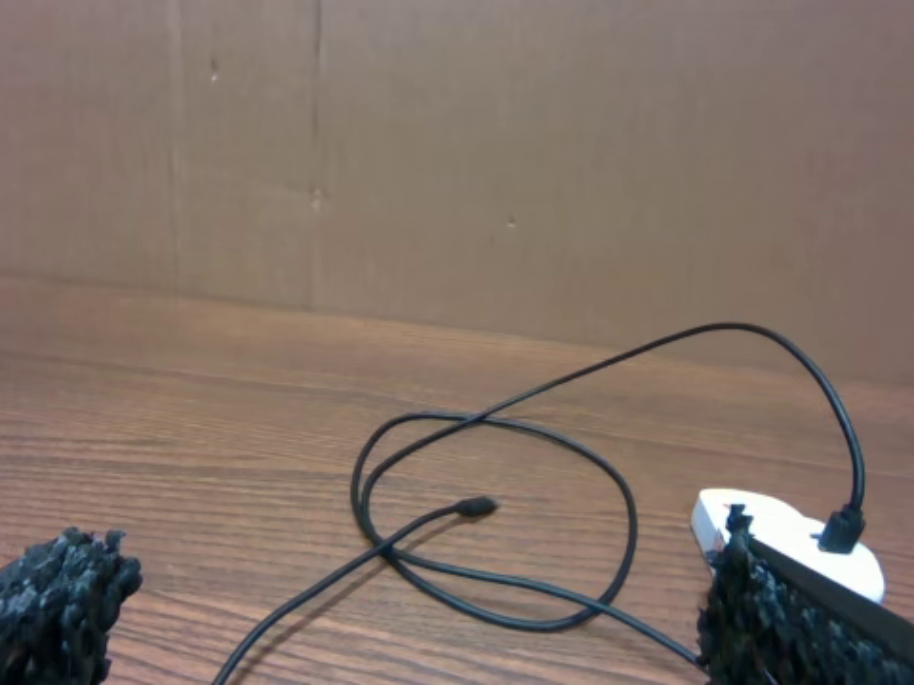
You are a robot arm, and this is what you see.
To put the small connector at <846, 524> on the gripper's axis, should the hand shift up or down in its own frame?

It's down in the gripper's frame.

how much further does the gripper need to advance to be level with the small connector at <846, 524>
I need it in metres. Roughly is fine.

0.15 metres ahead.

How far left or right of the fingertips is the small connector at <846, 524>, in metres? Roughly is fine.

Estimate: 0.20 metres to the right.

